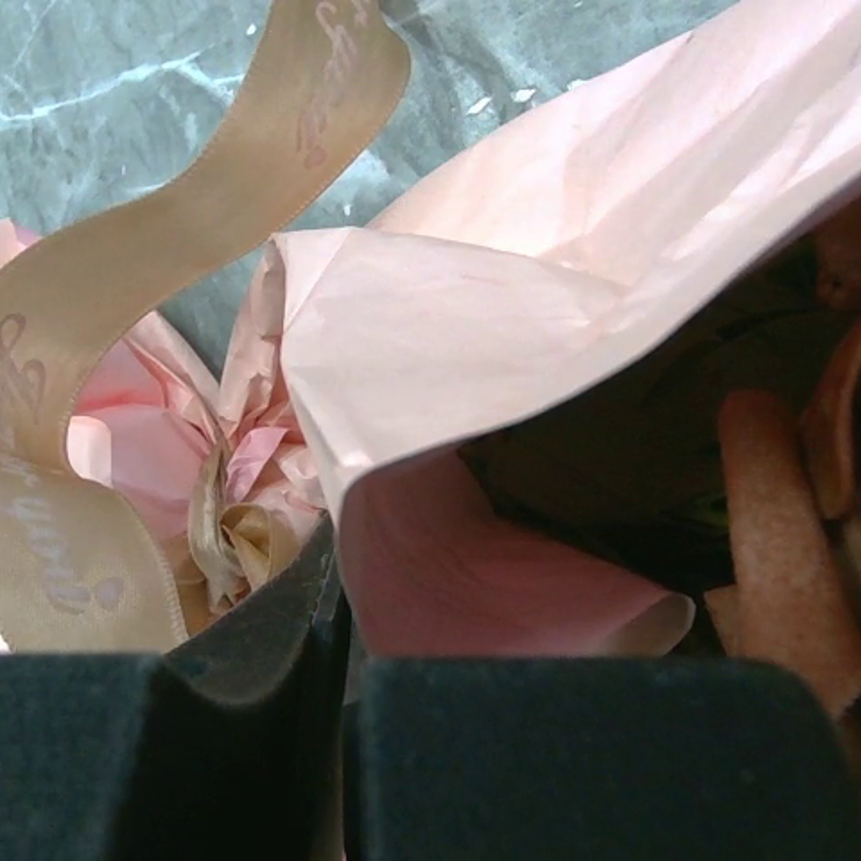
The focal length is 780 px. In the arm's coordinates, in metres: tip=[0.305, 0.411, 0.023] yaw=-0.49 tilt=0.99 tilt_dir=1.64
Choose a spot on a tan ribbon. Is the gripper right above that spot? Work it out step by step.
Tan ribbon: at (61, 556)
Spot straight below the gripper: (393, 516)
Gap right in the picture ~ -0.019 m
Gap up in the picture ~ 0.000 m
Picture right, in the arm's axes = (cos(yaw), sin(yaw)) = (cos(-0.49), sin(-0.49)) = (0.882, -0.471)
Picture up, in the arm's axes = (-sin(yaw), cos(yaw)) = (0.471, 0.882)
Move = gap right * picture right + gap up * picture up = -0.019 * (0.882, -0.471) + 0.000 * (0.471, 0.882) = (-0.017, 0.009) m
New position = tip + move = (0.305, 0.411) + (-0.017, 0.009) = (0.288, 0.420) m
Distance to move = sqrt((-0.017)**2 + 0.009**2) = 0.019 m
Lined up (within 0.02 m)? 0.019 < 0.02, so yes
